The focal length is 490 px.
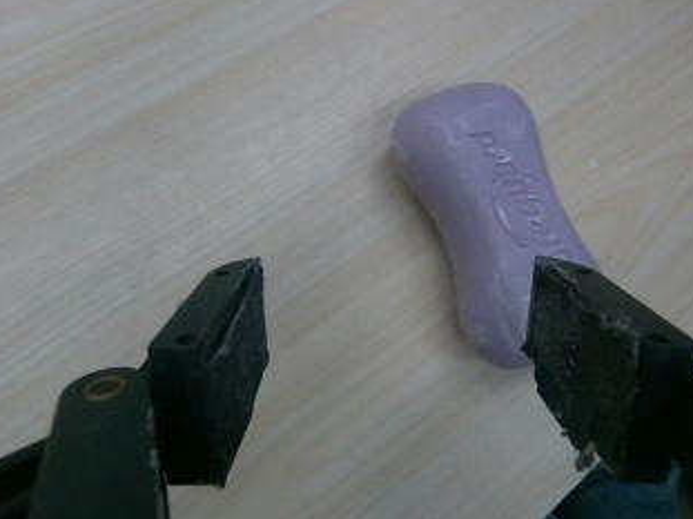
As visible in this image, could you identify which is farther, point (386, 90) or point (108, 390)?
point (386, 90)

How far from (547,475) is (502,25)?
0.174m

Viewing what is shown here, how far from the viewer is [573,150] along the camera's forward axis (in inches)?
7.51

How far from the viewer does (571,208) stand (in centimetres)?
18.6

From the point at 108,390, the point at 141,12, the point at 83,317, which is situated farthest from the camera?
the point at 141,12

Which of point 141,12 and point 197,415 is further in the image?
point 141,12

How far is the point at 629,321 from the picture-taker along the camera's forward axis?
0.072m

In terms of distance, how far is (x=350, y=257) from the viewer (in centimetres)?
16.6

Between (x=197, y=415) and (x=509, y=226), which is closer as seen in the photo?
(x=197, y=415)

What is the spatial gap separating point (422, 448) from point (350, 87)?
0.129 metres

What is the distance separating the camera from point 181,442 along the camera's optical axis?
0.070 meters

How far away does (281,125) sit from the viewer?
0.171 meters

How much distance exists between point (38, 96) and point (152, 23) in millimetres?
45

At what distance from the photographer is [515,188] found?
0.511 ft

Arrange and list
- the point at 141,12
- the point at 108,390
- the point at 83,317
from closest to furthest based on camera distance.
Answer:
1. the point at 108,390
2. the point at 83,317
3. the point at 141,12

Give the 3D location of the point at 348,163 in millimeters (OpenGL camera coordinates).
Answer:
(1, 34, -172)

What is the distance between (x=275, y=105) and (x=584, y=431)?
14.0cm

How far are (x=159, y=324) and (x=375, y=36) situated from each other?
0.426ft

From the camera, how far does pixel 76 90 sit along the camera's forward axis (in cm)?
16.0

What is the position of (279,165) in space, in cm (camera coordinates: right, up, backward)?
(-2.3, 3.2, -16.8)

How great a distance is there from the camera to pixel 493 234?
6.05 inches

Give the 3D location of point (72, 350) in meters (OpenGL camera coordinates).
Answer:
(-0.082, -0.027, -0.146)

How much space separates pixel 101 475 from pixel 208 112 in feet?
0.449
